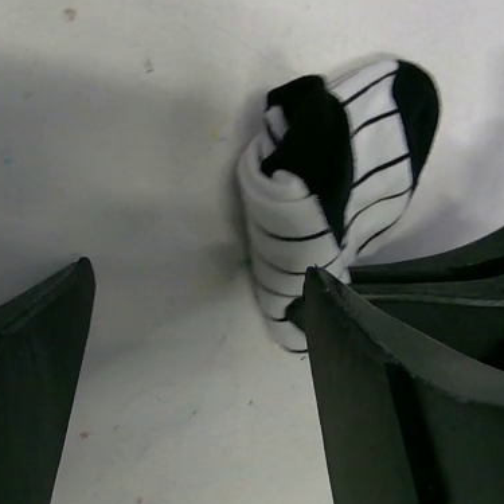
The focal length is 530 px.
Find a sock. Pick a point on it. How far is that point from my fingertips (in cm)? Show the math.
Where the fingertips would meet: at (196, 275), depth: about 14.9 cm
Sock: at (331, 172), depth: about 17.0 cm
Ahead = object depth - fingertip depth = 17.0 - 14.9 = 2.1 cm
Right of the fingertips: about 4.3 cm
Down from the fingertips: about -3.1 cm
Distance = sqrt(ahead^2 + right^2 + down^2) = sqrt(2.1^2 + 4.3^2 + (-3.1)^2) = 5.7 cm
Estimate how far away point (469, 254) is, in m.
0.211
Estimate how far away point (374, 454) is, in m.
0.084
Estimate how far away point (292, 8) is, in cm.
17.6
